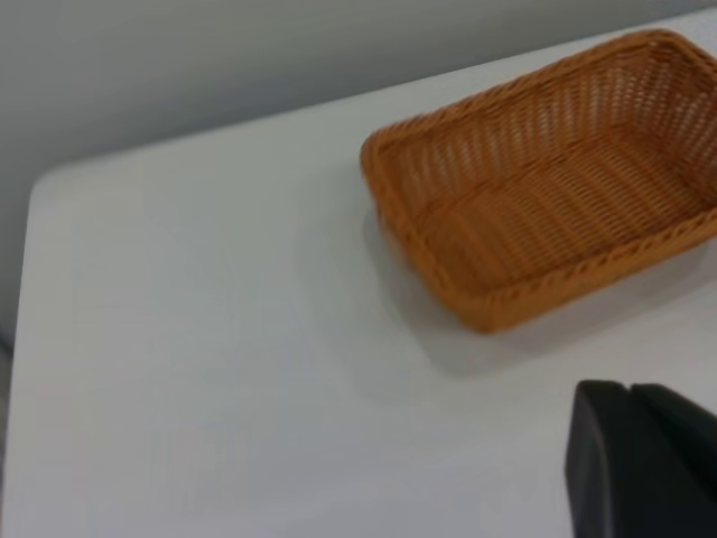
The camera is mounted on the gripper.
**Of the two, pixel (x=269, y=308) and pixel (x=435, y=84), which one is farther back? Answer in JSON.**
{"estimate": "pixel (x=435, y=84)"}

**Of the two, pixel (x=329, y=358) and pixel (x=104, y=167), which one is farther back? Answer in JSON.**
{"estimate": "pixel (x=104, y=167)"}

**Of the two, pixel (x=156, y=386) and pixel (x=541, y=434), which one is farther back? Answer in JSON.**
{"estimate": "pixel (x=156, y=386)"}

**Find the distance between pixel (x=413, y=52) and the camera. Report lengths in mm. Answer in JSON.**
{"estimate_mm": 715}

**How far from pixel (x=541, y=434) is pixel (x=329, y=358)? Report lengths in mm. Answer in JSON.**
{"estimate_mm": 161}

**Calculate the distance from pixel (x=413, y=52) to pixel (x=269, y=308). Report lengths in mm. Answer in JSON.**
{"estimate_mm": 334}

